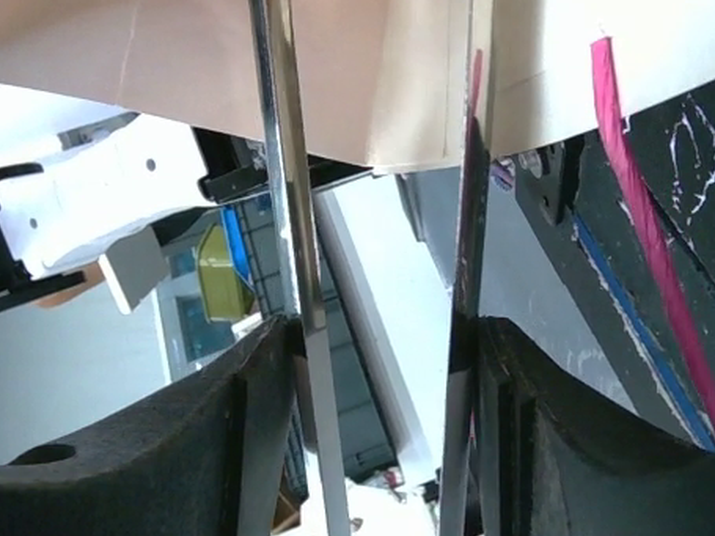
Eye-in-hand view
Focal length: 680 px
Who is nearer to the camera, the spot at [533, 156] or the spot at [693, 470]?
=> The spot at [693, 470].
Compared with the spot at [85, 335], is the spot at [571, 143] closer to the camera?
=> Yep.
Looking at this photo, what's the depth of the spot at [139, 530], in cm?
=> 5.9 cm.
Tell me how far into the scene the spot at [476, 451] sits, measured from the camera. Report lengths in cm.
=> 12.4 cm.
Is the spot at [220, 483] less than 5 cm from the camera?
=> Nope.
